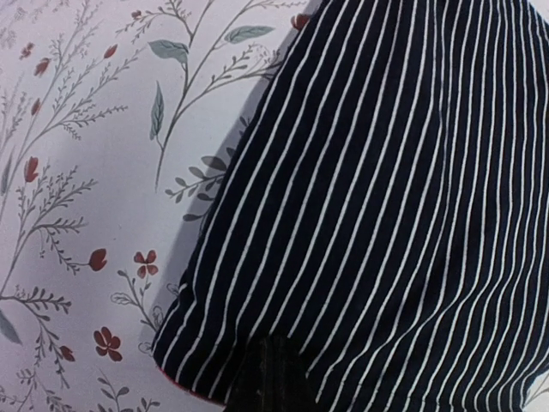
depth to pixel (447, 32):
10 cm.
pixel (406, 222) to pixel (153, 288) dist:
10 cm.
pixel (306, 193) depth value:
10 cm.
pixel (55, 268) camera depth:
12 cm.
